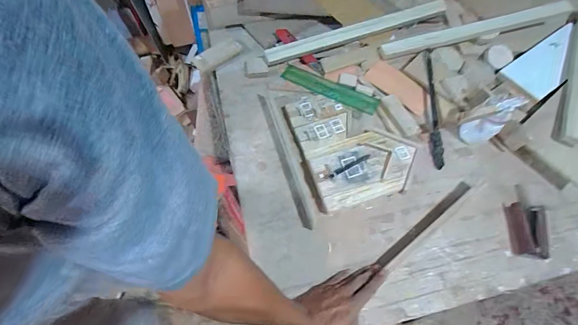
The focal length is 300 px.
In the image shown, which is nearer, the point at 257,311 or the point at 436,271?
the point at 257,311

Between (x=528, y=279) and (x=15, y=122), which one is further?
(x=528, y=279)

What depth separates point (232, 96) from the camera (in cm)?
75.2

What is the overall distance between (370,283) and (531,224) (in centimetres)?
35.9

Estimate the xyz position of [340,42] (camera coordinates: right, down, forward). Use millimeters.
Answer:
(133, -312, 787)

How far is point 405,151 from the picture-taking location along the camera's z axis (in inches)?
25.72

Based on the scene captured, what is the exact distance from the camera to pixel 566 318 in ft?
3.54

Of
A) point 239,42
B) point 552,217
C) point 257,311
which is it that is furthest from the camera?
point 239,42

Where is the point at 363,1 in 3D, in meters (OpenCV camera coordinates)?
(0.235, -0.510, 0.961)

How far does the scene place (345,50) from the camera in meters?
0.79

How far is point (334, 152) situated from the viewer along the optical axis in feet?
2.10

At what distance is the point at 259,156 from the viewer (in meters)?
0.68

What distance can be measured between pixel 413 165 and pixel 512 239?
0.23m

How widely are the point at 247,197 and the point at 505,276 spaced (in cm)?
51.0

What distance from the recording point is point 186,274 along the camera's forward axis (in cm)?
26.4

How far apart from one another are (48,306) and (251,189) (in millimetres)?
379

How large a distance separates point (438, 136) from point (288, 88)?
366 millimetres

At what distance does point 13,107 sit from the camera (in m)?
0.13

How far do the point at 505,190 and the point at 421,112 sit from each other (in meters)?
0.24

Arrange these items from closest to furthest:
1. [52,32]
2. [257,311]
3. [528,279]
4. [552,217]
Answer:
[52,32], [257,311], [528,279], [552,217]

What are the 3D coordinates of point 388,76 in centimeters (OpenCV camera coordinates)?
(24.9, -21.5, 75.7)

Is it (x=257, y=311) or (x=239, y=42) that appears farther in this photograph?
(x=239, y=42)

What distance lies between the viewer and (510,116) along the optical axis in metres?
0.62
